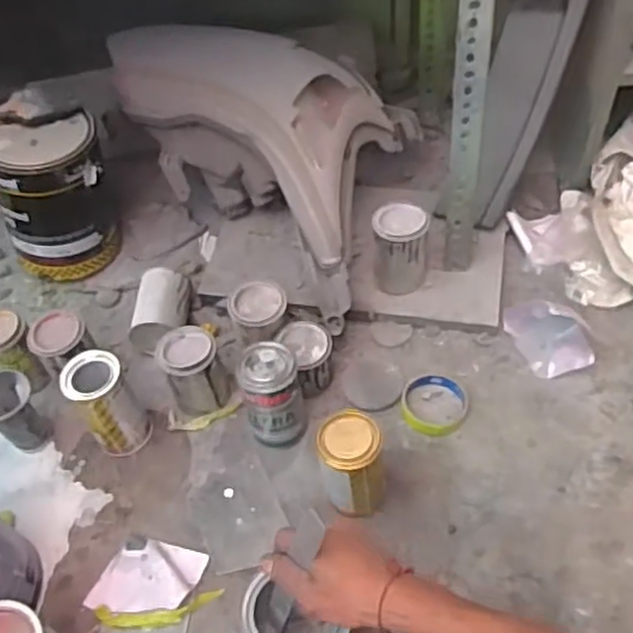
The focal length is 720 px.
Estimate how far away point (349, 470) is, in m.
0.784
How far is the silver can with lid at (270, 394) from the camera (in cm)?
88.5
